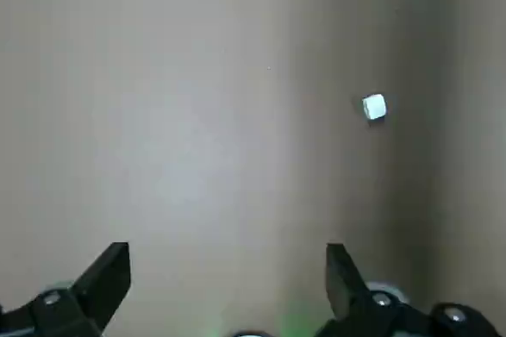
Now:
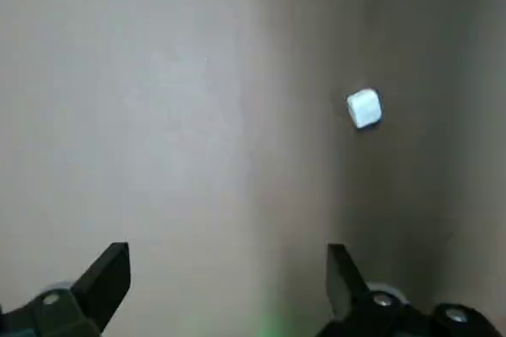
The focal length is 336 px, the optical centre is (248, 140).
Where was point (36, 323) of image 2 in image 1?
on the gripper
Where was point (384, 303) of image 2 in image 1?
on the gripper
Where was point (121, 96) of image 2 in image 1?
[207, 88]
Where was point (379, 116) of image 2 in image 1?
[385, 112]
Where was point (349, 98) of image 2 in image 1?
[364, 100]
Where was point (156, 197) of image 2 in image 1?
[218, 169]
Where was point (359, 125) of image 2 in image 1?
[371, 118]
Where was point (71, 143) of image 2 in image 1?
[163, 121]
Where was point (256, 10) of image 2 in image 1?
[305, 37]
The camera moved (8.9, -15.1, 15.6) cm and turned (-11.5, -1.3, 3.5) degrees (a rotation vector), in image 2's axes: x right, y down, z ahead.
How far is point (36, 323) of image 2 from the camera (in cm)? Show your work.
In image 1: it moves with the camera, so can't triangulate
Estimated depth ≈ 8.6 cm
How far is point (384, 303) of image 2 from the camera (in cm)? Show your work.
In image 1: it moves with the camera, so can't triangulate
Estimated depth ≈ 9.3 cm
